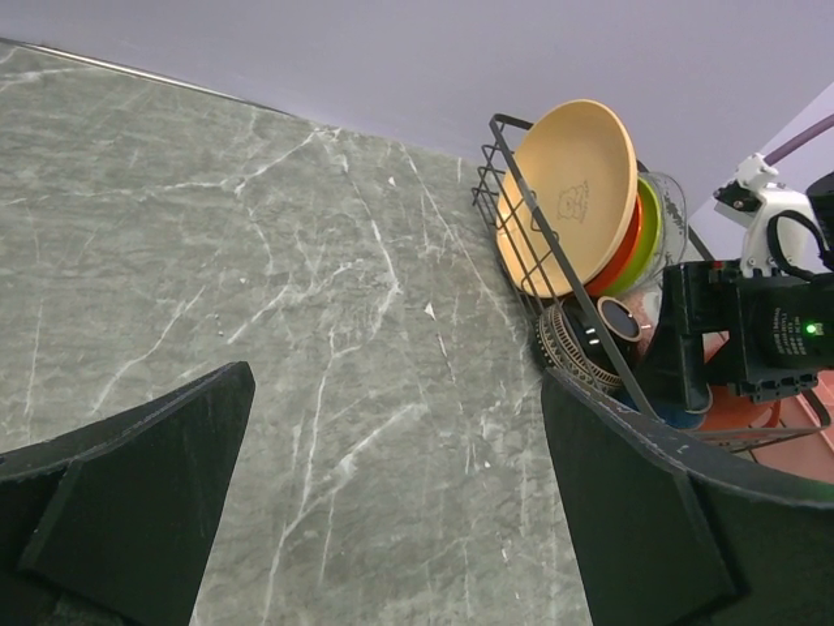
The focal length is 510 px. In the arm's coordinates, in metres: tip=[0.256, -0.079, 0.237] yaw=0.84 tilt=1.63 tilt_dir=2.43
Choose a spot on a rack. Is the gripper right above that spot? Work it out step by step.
Rack: at (727, 437)
Going straight down, the gripper lands at: (250, 582)
Gap right in the image ≈ 0.383 m
Gap up in the image ≈ 0.148 m
Image right, in the arm's axes = (cos(yaw), sin(yaw)) = (cos(0.84), sin(0.84)) = (0.667, 0.745)
Image up, in the arm's axes = (-sin(yaw), cos(yaw)) = (-0.745, 0.667)
Move = gap right × image right + gap up × image up = 0.383 × (0.667, 0.745) + 0.148 × (-0.745, 0.667) = (0.145, 0.384) m
Target = tip + move = (0.256, -0.079) + (0.145, 0.384) = (0.401, 0.305) m
Length of the move = √(0.145² + 0.384²) = 0.410 m
Lined up (within 0.02 m)? 0.410 ≥ 0.02, so no
